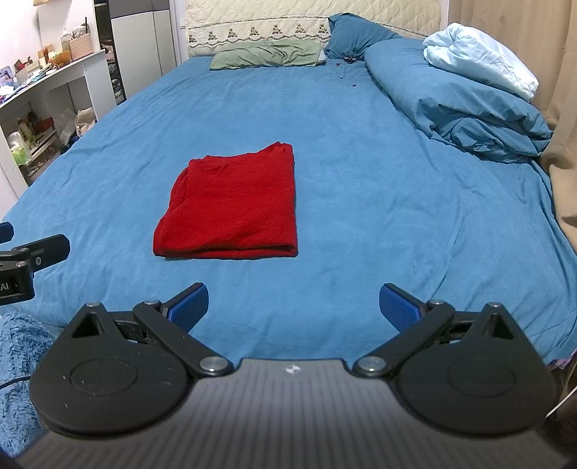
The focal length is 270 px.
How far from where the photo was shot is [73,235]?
1.508ft

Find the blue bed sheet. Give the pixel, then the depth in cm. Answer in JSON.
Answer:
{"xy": [361, 198], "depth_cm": 52.8}

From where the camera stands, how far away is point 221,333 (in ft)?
1.071

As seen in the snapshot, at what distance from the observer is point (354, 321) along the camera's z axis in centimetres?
33.5

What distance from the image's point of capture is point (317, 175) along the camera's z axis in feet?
1.934

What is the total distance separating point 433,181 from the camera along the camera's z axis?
1.849ft

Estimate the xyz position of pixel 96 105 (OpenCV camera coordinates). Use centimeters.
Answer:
(-97.5, -63.0, 94.2)

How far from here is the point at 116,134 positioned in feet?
2.610

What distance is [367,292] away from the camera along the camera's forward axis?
36.9 cm

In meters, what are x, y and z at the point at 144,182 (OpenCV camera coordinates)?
(-0.388, -0.132, 0.608)

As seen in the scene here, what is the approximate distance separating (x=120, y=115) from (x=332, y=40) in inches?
52.94

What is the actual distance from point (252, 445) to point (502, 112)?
36.49 inches

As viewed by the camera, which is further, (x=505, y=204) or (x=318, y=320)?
(x=505, y=204)

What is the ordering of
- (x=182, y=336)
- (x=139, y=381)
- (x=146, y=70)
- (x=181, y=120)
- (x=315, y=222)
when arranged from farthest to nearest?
1. (x=146, y=70)
2. (x=181, y=120)
3. (x=315, y=222)
4. (x=182, y=336)
5. (x=139, y=381)

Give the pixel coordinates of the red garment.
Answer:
(234,213)

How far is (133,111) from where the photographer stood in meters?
0.934

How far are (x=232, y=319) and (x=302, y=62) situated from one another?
147.9cm

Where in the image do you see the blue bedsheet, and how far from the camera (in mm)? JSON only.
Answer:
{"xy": [361, 180], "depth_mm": 573}

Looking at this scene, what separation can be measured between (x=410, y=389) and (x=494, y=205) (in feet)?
2.054

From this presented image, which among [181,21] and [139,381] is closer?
[139,381]
